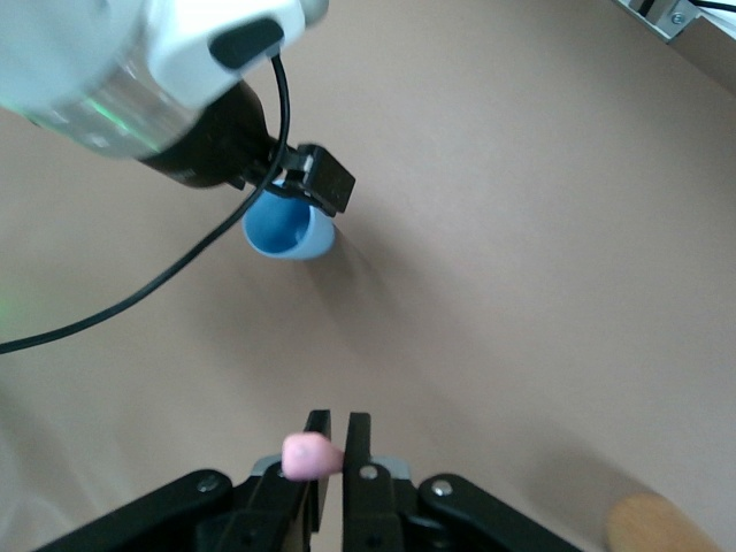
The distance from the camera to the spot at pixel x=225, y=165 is 26.9 centimetres.
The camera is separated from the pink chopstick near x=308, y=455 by 12.4 centimetres.
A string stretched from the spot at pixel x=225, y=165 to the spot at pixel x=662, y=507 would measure 50.4 centimetres.
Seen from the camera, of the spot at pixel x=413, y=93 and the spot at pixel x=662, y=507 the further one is the spot at pixel x=413, y=93.
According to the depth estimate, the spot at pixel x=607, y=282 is 46.8 centimetres from the camera.
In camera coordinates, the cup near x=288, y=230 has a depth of 54.6 centimetres.
